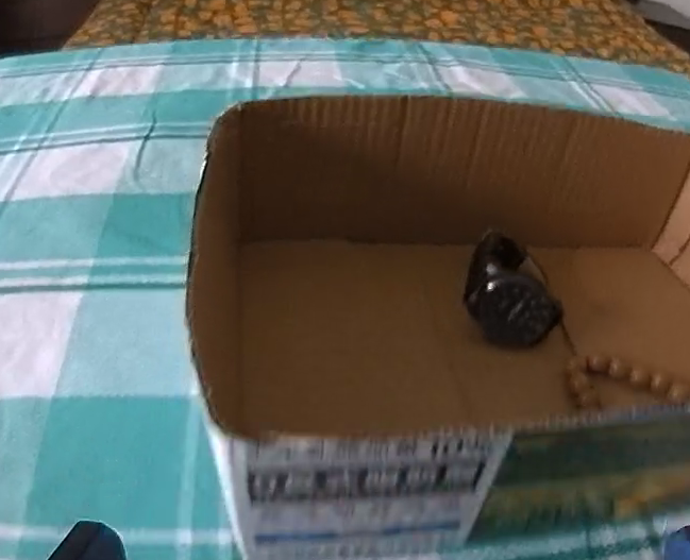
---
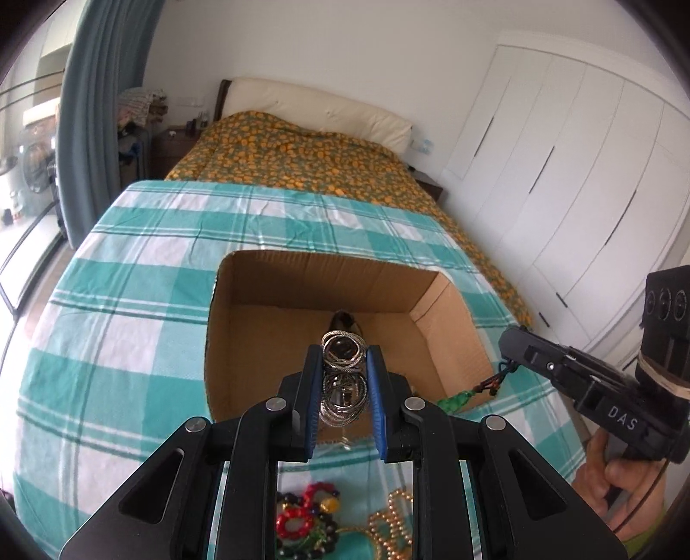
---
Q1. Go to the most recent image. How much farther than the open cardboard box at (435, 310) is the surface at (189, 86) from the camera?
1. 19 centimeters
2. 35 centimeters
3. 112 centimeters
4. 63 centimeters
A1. 3

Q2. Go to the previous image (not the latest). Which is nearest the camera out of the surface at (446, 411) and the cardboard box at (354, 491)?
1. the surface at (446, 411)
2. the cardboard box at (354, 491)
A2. 2

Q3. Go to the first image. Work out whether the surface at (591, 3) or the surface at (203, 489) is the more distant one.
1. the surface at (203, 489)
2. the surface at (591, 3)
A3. 2

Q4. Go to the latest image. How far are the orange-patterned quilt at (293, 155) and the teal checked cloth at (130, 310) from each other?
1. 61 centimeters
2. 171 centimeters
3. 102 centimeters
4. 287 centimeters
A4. 2

